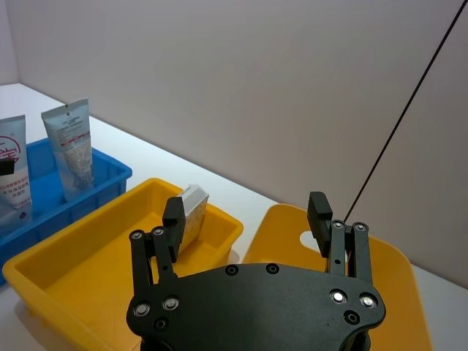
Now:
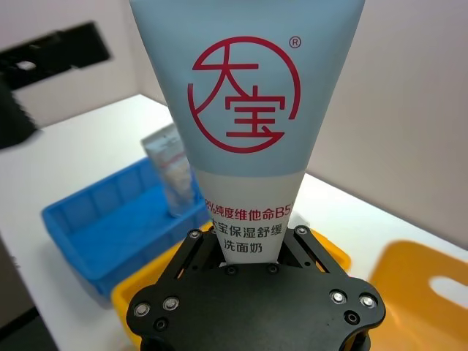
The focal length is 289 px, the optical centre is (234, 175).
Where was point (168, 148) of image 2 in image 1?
[70, 127]
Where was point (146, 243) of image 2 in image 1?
[44, 218]
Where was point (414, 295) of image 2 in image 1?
[289, 250]
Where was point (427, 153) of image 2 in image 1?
[296, 147]
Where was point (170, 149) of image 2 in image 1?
[72, 128]
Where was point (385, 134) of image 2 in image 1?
[267, 131]
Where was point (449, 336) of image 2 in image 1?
hidden
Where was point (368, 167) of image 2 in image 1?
[254, 160]
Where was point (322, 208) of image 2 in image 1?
[216, 195]
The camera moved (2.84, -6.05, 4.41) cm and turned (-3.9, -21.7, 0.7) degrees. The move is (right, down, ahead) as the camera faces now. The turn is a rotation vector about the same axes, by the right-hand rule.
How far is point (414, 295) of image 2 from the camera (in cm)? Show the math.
Match in image 1: (289, 250)
Lens distortion: small
With the camera's turn undone = (289, 250) rotated by (3.9, 21.7, -0.7) degrees = (417, 238)
Disparity in y = 238 − 295 = -57 px
Pixels from centre = 238 − 175 = 63 px
Depth = (focal length × move down − pixels from centre × move ahead) / disparity = (289 × (-6.05) − 63 × 4.41) / (-57) = (-1748.45 − 277.83) / (-57) = -2026.28 / (-57) = 35.5 cm
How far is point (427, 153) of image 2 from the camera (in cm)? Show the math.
Match in image 1: (296, 147)
Lens distortion: small
With the camera's turn undone = (296, 147) rotated by (3.9, 21.7, -0.7) degrees = (428, 118)
Disparity in y = 118 − 153 = -35 px
Pixels from centre = 118 − 175 = -57 px
Depth = (focal length × move down − pixels from centre × move ahead) / disparity = (289 × (-6.05) − (-57) × 4.41) / (-35) = (-1748.45 − (-251.37)) / (-35) = -1497.08 / (-35) = 42.8 cm
